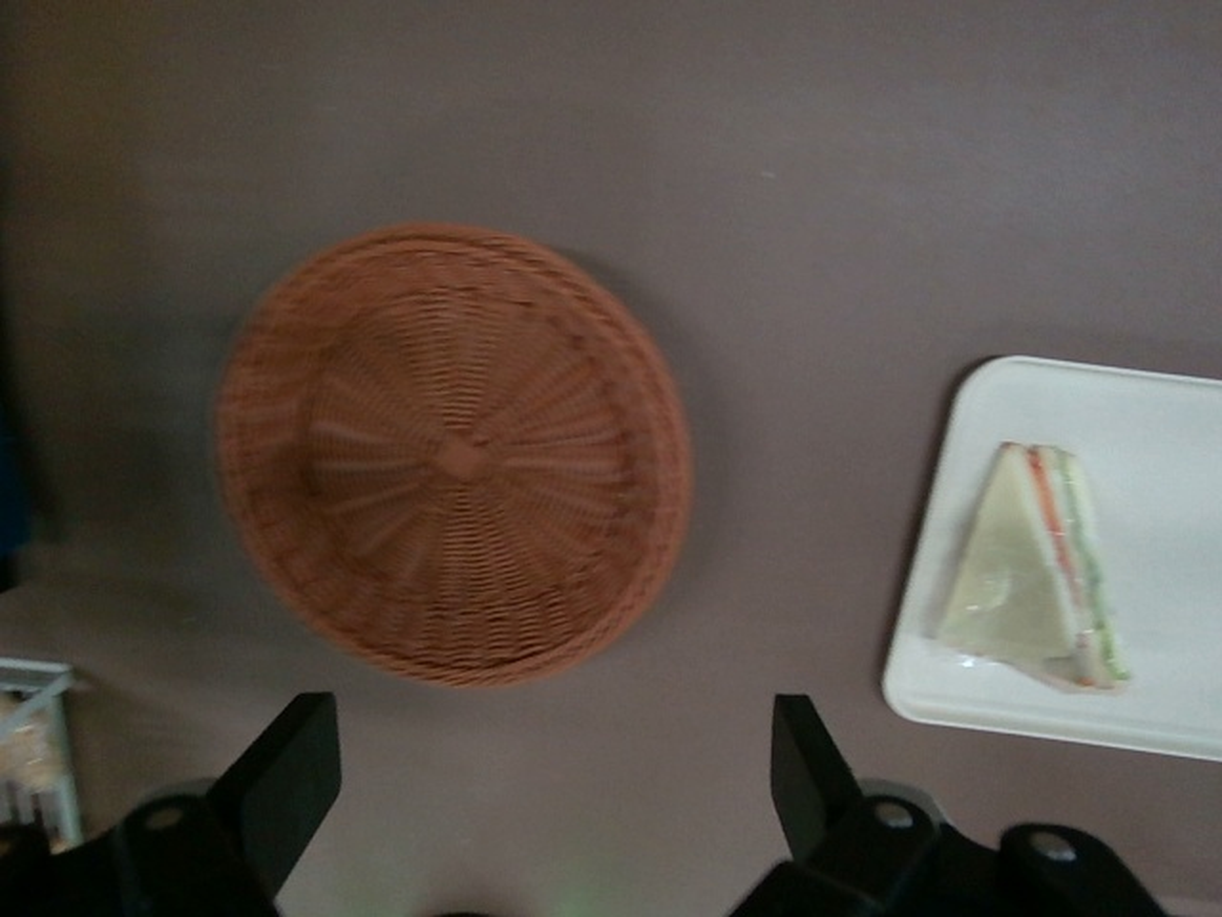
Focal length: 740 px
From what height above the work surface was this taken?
473 mm
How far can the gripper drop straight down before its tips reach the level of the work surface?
335 mm
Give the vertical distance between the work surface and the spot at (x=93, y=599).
0 mm
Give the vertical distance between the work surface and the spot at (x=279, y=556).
47 mm
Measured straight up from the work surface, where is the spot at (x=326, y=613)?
47 mm
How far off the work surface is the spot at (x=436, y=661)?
48 mm
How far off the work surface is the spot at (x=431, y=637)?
35 mm
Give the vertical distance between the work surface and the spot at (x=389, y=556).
15 mm
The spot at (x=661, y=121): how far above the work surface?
0 mm
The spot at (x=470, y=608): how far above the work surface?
21 mm
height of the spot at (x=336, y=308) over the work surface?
28 mm
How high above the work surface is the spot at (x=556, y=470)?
15 mm
